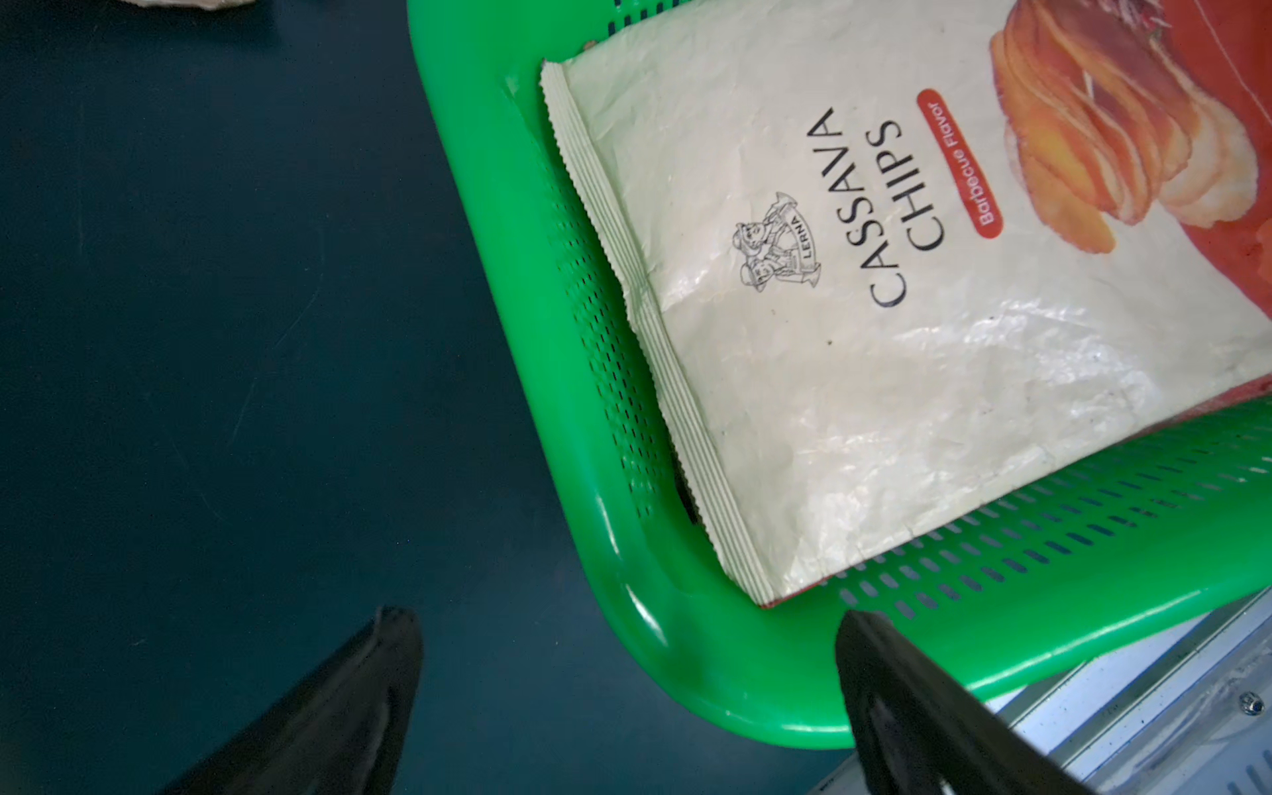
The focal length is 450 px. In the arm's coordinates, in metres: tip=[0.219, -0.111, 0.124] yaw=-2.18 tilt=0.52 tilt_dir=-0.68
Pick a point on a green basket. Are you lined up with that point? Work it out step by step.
Green basket: pixel (1133, 539)
Where the gripper would land: (627, 598)
Offset right in the image ≈ 0.147 m
Offset up in the image ≈ 0.010 m
Image right, in the arm's axes = (cos(yaw), sin(yaw)) = (cos(-2.18), sin(-2.18)) = (-0.572, -0.820)
Image up, in the arm's axes = (-sin(yaw), cos(yaw)) = (0.820, -0.572)
Move = offset right × image right + offset up × image up = 0.147 × (-0.572, -0.820) + 0.010 × (0.820, -0.572) = (-0.076, -0.126) m
Goal = tip + move = (0.219, -0.111) + (-0.076, -0.126) = (0.143, -0.237) m
Distance to move = √((-0.076)² + (-0.126)²) = 0.147 m
Lined up (within 0.02 m)? 0.147 ≥ 0.02, so no
